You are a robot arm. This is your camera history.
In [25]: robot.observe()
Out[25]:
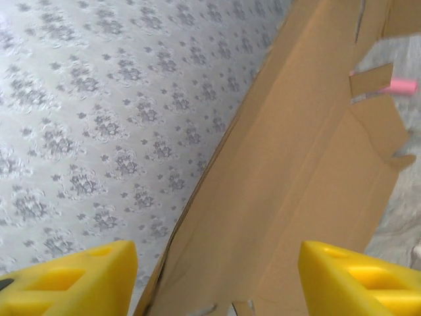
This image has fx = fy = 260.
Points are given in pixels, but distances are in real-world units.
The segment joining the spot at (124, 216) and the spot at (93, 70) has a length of 11.4 inches.
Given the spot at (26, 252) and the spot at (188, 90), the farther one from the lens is the spot at (188, 90).
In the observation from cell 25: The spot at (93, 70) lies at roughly 18.0 inches from the camera.
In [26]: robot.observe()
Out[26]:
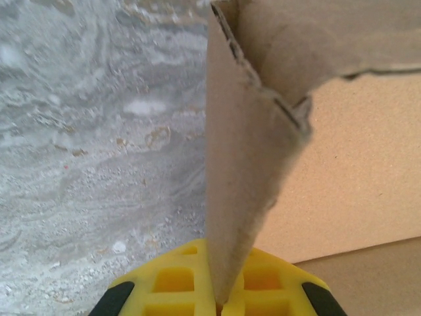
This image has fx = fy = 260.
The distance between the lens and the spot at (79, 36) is 7.9 inches.
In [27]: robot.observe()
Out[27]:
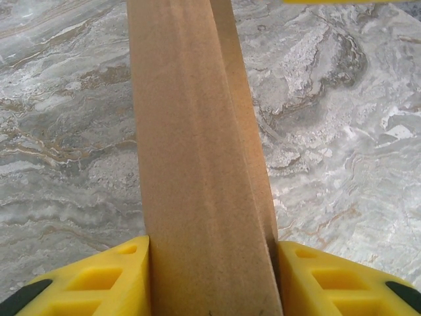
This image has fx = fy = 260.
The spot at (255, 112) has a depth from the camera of 12.3 inches.
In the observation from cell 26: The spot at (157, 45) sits 8.0 inches from the camera.
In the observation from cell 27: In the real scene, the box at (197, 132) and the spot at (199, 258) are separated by 1.6 inches, point to point.
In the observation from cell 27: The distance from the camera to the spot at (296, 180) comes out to 11.1 inches.
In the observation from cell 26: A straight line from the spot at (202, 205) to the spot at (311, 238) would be 3.3 inches long.
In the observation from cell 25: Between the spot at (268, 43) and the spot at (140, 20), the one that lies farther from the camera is the spot at (268, 43).
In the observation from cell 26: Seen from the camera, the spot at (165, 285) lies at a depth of 2.8 inches.
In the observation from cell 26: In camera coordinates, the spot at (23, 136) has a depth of 7.9 inches.
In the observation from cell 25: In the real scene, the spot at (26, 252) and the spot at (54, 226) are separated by 2.1 inches, point to point.
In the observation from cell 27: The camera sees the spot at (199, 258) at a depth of 3.1 inches.
